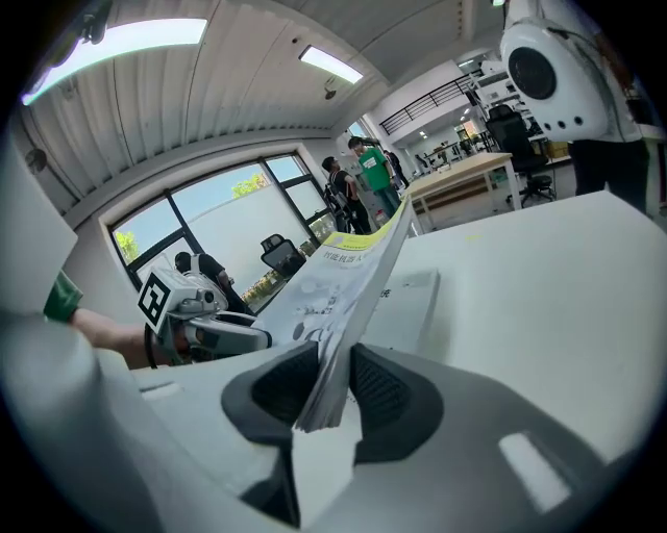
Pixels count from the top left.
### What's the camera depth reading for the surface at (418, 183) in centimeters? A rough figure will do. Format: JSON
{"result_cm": 142}

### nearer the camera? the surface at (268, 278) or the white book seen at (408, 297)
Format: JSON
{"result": "white book seen at (408, 297)"}

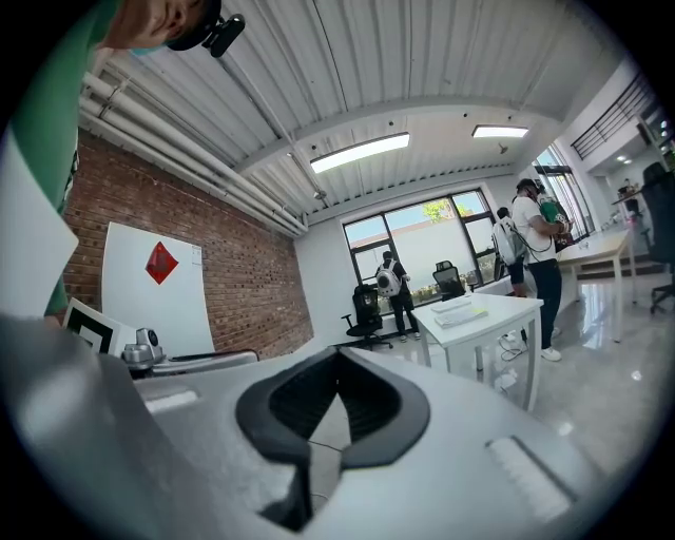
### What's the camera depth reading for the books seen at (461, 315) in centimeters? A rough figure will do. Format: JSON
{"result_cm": 75}

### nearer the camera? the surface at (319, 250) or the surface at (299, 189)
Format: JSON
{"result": "surface at (299, 189)"}

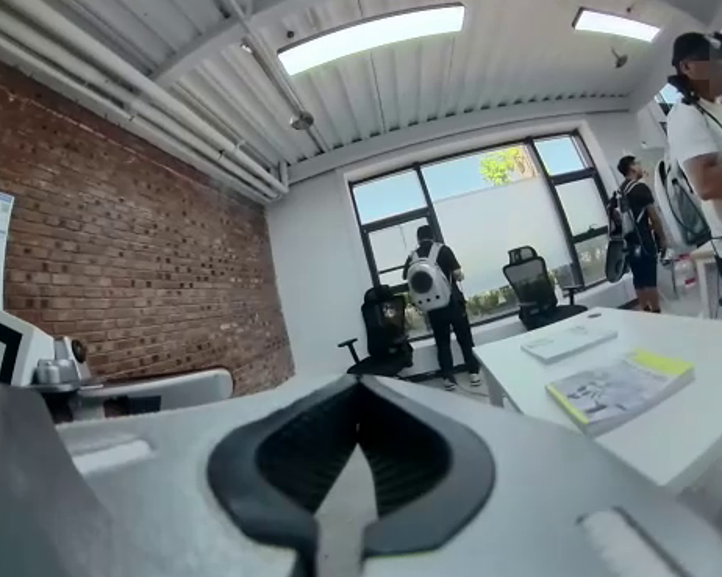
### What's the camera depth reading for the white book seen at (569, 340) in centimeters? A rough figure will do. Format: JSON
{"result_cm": 58}

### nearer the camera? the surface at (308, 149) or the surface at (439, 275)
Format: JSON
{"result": "surface at (439, 275)"}

